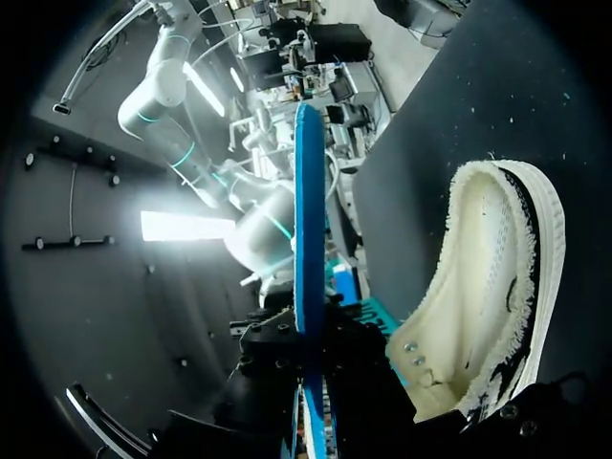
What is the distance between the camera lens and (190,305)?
269.5 cm

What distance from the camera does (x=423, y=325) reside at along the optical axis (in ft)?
0.395

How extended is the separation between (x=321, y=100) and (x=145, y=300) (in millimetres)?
3057

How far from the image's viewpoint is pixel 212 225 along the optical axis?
2.968 m

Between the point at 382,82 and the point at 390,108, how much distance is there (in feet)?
0.923

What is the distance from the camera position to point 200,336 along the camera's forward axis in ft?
8.793

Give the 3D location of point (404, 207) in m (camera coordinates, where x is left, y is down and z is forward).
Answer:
(-0.142, -0.043, 0.284)

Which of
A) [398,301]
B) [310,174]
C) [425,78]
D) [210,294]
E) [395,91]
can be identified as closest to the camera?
[310,174]

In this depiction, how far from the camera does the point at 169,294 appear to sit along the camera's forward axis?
227.7cm

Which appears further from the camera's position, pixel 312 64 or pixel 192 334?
pixel 192 334

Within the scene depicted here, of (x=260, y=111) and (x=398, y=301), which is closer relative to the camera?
(x=398, y=301)

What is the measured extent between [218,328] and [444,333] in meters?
4.040

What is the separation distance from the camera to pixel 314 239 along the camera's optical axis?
0.074m

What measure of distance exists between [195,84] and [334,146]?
9.485ft

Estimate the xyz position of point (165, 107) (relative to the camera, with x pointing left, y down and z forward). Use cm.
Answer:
(33.0, -28.9, 29.7)

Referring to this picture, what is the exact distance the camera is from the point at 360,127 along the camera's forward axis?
201.9 centimetres

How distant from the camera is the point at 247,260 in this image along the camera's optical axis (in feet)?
1.134

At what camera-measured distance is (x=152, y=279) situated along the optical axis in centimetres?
200.7

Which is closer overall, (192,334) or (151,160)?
(151,160)

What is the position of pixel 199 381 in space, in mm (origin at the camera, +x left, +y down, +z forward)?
(1791, 2317, 2214)

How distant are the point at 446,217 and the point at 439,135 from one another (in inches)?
3.39

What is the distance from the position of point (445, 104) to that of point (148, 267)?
116.51 inches

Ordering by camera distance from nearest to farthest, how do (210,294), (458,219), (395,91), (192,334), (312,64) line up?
(458,219) < (395,91) < (312,64) < (192,334) < (210,294)
